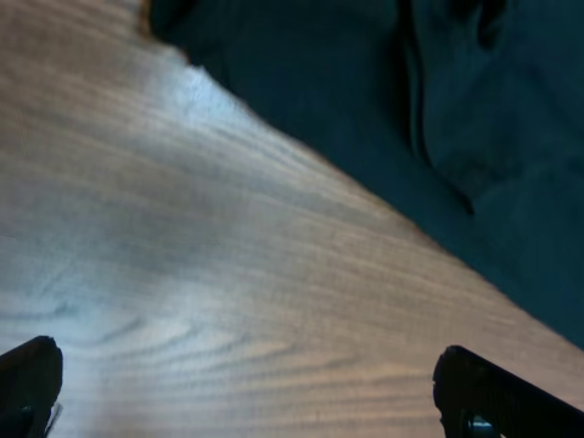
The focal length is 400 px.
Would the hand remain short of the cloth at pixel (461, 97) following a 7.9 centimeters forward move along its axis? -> Yep
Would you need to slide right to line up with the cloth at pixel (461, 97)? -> Yep
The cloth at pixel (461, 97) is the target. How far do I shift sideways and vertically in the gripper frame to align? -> 10.9 centimeters right / 4.0 centimeters up
